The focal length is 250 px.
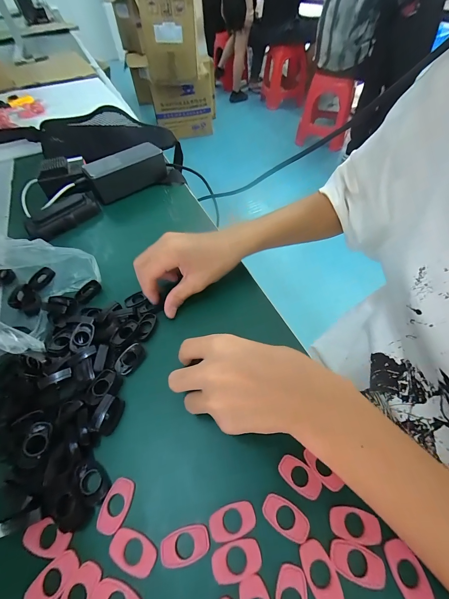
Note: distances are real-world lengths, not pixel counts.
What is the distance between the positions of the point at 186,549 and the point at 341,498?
0.373 ft

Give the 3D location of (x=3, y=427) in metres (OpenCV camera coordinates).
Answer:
(-0.184, 0.107, 0.212)

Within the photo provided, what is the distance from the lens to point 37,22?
4.190 feet

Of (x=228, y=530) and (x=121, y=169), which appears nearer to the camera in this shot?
(x=228, y=530)

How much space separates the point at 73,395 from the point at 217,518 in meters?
0.155

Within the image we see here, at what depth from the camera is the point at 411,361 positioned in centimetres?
23.9

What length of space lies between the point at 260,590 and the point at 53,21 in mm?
2182

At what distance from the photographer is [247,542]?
0.172 m

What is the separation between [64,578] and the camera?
164 millimetres

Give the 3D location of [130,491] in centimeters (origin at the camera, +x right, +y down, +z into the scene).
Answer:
(-7.1, 14.5, 19.2)

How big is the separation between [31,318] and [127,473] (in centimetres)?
20.6

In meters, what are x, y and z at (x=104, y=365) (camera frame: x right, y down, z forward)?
(-0.114, 0.063, 0.242)

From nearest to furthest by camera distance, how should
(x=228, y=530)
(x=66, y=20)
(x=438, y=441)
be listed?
(x=228, y=530) → (x=438, y=441) → (x=66, y=20)

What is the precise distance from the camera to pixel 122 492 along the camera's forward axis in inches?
7.52

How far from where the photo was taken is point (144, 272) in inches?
10.45

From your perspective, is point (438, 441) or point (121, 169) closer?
point (438, 441)

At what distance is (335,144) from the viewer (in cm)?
227.0

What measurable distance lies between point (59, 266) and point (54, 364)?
0.465ft

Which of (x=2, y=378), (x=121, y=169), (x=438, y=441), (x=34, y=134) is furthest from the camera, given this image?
(x=34, y=134)

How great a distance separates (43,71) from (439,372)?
1716 millimetres

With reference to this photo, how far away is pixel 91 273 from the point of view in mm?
323

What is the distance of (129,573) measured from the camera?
16.5 centimetres
